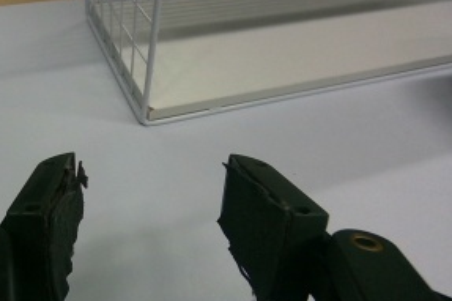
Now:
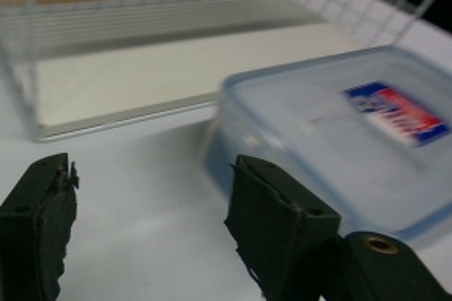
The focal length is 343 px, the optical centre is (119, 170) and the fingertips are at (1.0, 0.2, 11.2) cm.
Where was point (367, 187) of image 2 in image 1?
out of view
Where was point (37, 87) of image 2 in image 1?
[150, 70]
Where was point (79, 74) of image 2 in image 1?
[183, 59]
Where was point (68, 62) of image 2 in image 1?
[171, 46]
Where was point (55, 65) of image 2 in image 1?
[162, 49]
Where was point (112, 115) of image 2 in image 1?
[217, 101]
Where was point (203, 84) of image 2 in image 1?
[310, 70]
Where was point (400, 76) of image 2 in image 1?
out of view
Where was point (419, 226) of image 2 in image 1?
out of view
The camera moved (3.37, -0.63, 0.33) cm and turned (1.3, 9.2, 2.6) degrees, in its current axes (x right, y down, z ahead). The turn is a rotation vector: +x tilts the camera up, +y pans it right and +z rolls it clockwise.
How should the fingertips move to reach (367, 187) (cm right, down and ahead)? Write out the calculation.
Same point in image 1: out of view, so can't triangulate
Estimated depth ≈ 15.8 cm
Right of the camera = (x - centre x) × depth / focal length = (367 - 119) × 15.8 / 343 = 11.4 cm
Down from the camera = (y - centre y) × depth / focal length = (187 - 170) × 15.8 / 343 = 0.8 cm
From the fingertips = (right, down, depth) - fingertips = (11.4, 0.8, 15.8) - (1.0, 0.2, 11.2) = (10.4, 0.6, 4.6) cm
Would closing now pinch that exact spot? no
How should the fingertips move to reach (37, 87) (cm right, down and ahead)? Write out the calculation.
Same point in image 1: (150, 70)
Lens distortion: small
With the camera's turn undone = (150, 70) rotated by (-1.3, -9.2, -2.6) degrees = (90, 78)
Parallax in x = 90 - 37 = 53 px
Pixels from centre = 90 - 119 = -29 px
Depth = (focal length × move right - pixels from centre × move ahead) / parallax = (343 × 3.37 - (-29) × 0.33) / 53 = (1155.91 - (-9.57)) / 53 = 1165.48 / 53 = 22.0 cm
Right of the camera = (x - centre x) × depth / focal length = (37 - 119) × 22.0 / 343 = -5.3 cm
Down from the camera = (y - centre y) × depth / focal length = (87 - 170) × 22.0 / 343 = -5.3 cm
From the fingertips = (right, down, depth) - fingertips = (-5.3, -5.3, 22.0) - (1.0, 0.2, 11.2) = (-6.3, -5.5, 10.8) cm
Would closing now pinch that exact spot? no
